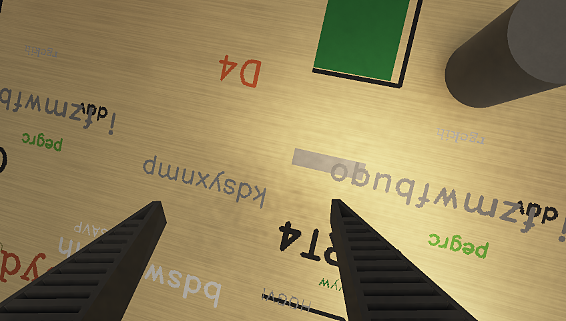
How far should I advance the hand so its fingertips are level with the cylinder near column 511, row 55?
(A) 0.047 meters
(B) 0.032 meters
B
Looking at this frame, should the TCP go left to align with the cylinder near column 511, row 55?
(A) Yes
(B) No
B
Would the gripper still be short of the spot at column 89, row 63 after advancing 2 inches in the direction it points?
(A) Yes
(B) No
A
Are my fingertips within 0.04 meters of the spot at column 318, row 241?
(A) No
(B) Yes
A
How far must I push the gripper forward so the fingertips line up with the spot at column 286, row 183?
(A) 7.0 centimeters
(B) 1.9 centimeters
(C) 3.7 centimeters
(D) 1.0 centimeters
A
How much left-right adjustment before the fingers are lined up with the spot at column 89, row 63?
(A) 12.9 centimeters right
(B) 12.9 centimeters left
B
